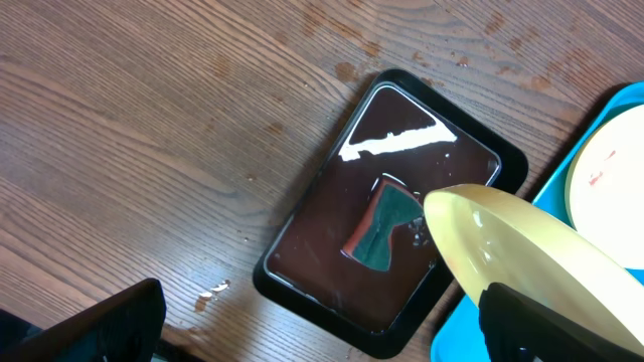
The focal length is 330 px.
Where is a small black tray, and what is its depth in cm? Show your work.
Position in the image: (322, 272)
Edges: (322, 328), (461, 110)
Apparent span = √((461 − 322)² + (328 − 110)²) = 259 px
Physical span ≈ 28.7 cm
Depth = focal length × physical span ÷ apparent span = 330 × 28.7 ÷ 259 = 36.6 cm
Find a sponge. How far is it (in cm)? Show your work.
Position in the image: (380, 233)
Edges: (364, 265), (405, 189)
Apparent span = √((405 − 364)² + (265 − 189)²) = 86 px
Physical span ≈ 9.9 cm
Depth = focal length × physical span ÷ apparent span = 330 × 9.9 ÷ 86 = 38.0 cm
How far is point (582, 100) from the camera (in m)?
0.360
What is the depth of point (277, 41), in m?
0.341
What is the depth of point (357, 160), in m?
0.359
